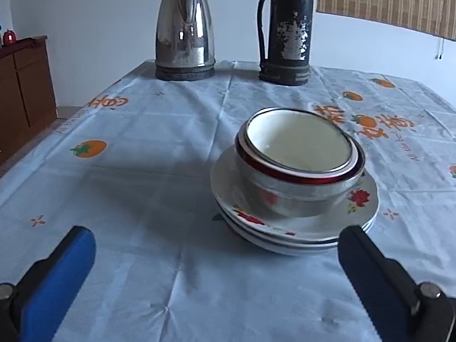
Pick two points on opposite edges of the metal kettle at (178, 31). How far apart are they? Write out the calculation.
True size: about 14.4 cm
Opposite edges: (155, 31), (212, 31)
Size in the image = 212 - 155 = 57 px
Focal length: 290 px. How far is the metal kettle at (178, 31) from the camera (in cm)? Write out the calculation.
Depth = focal length * true size / size in the image = 290 * 14.4 / 57 = 73.3 cm
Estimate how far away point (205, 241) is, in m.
0.274
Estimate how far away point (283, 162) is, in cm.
31.5
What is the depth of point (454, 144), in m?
0.449
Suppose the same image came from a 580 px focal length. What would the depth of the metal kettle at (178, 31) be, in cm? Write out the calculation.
Depth = focal length * true size / size in the image = 580 * 14.4 / 57 = 146.5 cm
